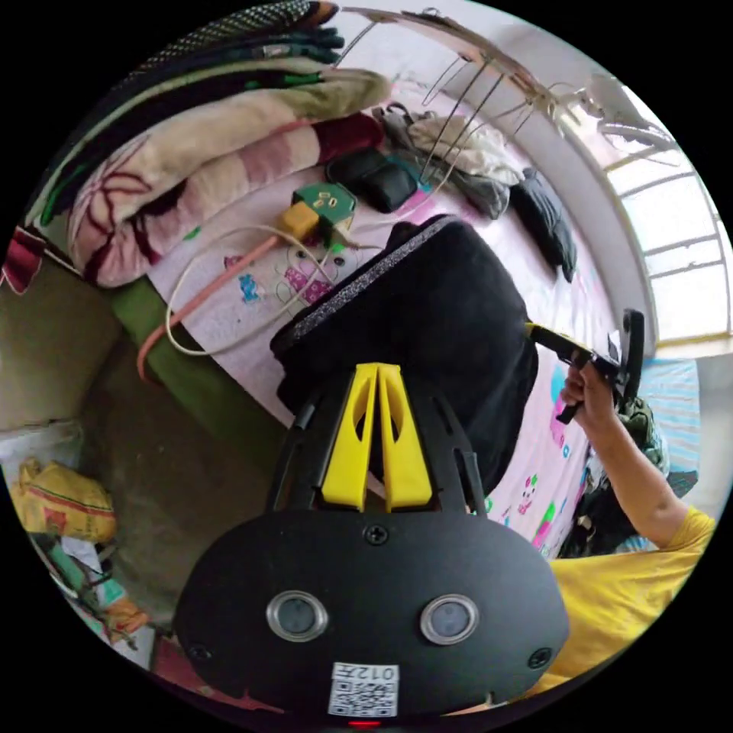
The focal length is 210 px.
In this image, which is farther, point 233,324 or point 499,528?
point 233,324

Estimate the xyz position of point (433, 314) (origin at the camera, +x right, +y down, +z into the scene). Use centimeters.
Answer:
(6.3, -5.8, 20.1)

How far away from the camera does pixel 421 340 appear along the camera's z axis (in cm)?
19.6

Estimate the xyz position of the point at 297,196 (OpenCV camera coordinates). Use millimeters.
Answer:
(-104, -253, 236)

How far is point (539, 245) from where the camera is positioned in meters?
0.546

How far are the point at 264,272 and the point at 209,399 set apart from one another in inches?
7.04

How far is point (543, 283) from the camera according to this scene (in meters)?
0.527

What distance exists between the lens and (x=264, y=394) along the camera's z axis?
9.56 inches

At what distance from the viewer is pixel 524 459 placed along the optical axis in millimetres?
437

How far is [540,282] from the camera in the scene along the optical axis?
0.522 metres

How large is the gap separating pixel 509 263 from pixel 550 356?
0.940 ft

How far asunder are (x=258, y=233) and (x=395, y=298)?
23.9 centimetres

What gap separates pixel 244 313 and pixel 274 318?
1.55 inches

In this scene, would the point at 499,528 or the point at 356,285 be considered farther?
the point at 356,285

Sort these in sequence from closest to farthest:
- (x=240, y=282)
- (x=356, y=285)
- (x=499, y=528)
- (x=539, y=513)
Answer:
(x=499, y=528) → (x=356, y=285) → (x=240, y=282) → (x=539, y=513)

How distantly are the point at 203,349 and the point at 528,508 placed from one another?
0.838 metres

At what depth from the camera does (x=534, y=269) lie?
0.514 meters

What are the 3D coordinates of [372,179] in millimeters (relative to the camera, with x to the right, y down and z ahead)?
(5, -334, 282)

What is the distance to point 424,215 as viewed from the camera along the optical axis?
357 mm

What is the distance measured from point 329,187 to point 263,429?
0.357 meters

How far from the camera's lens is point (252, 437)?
0.243 m

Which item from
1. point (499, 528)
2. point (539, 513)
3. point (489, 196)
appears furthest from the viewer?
point (539, 513)
